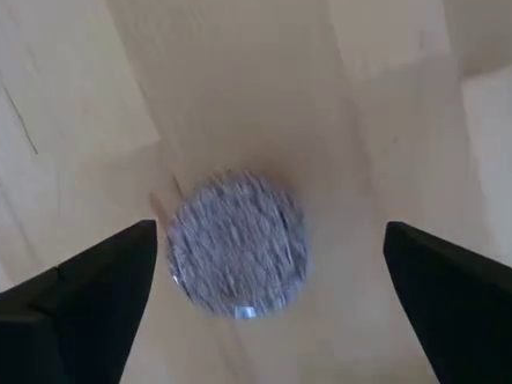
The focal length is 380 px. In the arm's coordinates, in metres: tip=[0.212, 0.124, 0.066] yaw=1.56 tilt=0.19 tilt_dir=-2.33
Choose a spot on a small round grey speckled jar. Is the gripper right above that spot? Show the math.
Small round grey speckled jar: pixel (240, 245)
Where the gripper would land: (281, 192)
Offset right in the picture ≈ -0.016 m
Offset up in the picture ≈ -0.022 m
Picture right, in the arm's axes = (cos(yaw), sin(yaw)) = (cos(1.56), sin(1.56)) = (0.011, 1.000)
Picture up, in the arm's axes = (-sin(yaw), cos(yaw)) = (-1.000, 0.011)
Move = offset right × picture right + offset up × picture up = -0.016 × (0.011, 1.000) + (-0.022) × (-1.000, 0.011) = (0.022, -0.016) m
New position = tip + move = (0.212, 0.124) + (0.022, -0.016) = (0.234, 0.108) m
Length of the move = √(0.022² + (-0.016)²) = 0.027 m
Lined up (within 0.02 m)? 0.027 ≥ 0.02, so no
